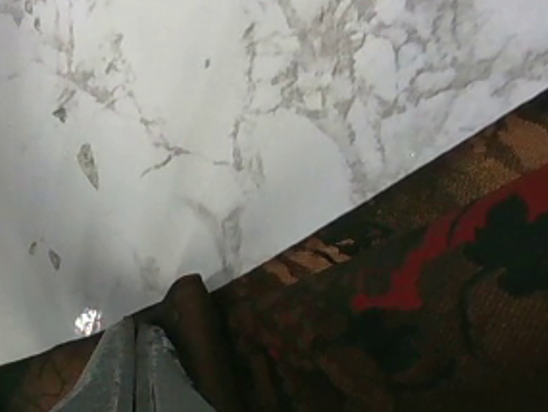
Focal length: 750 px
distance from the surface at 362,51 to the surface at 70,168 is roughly 9cm
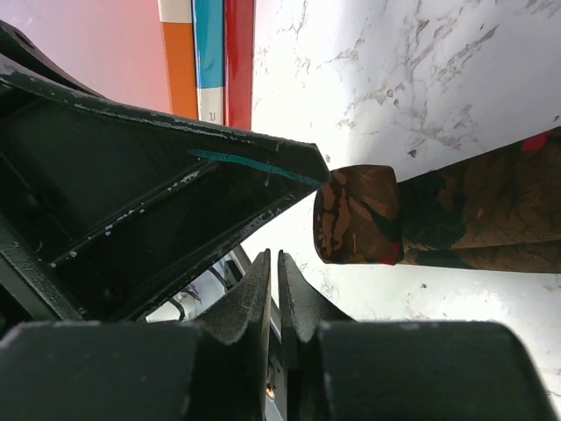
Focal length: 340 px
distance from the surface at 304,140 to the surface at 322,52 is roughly 6cm
